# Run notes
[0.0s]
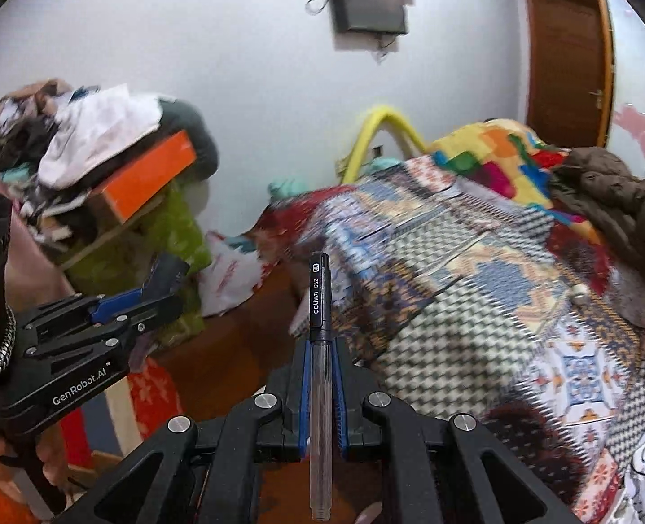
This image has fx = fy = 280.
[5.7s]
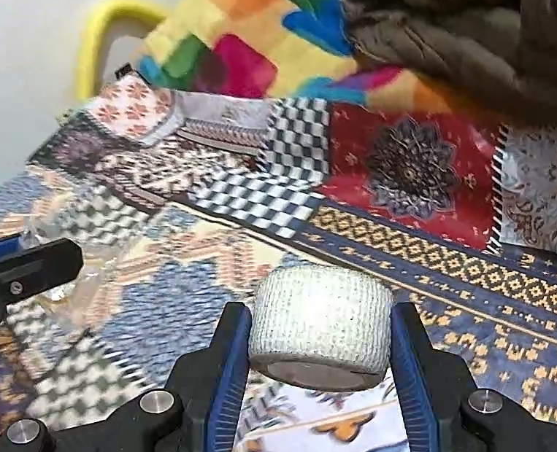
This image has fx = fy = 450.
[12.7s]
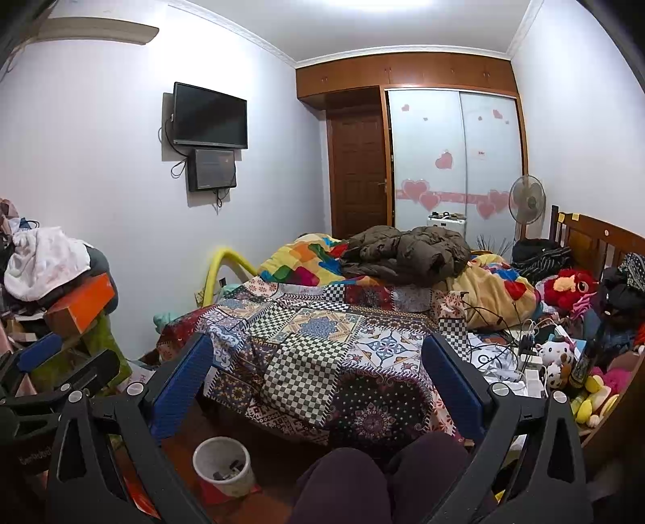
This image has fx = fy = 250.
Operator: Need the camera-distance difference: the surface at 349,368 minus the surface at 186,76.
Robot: -0.553 m
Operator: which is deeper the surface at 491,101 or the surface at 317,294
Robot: the surface at 491,101
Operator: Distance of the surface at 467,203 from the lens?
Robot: 2.118 m
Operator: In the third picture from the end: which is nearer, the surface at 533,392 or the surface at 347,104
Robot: the surface at 533,392
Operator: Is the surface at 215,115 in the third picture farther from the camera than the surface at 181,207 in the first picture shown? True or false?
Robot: true
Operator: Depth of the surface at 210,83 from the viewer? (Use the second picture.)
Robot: 0.689 m
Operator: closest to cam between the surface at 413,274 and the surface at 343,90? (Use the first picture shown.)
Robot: the surface at 413,274
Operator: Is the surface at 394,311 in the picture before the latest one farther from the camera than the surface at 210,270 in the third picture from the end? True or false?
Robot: false
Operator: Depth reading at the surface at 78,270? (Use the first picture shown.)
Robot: 0.520 m
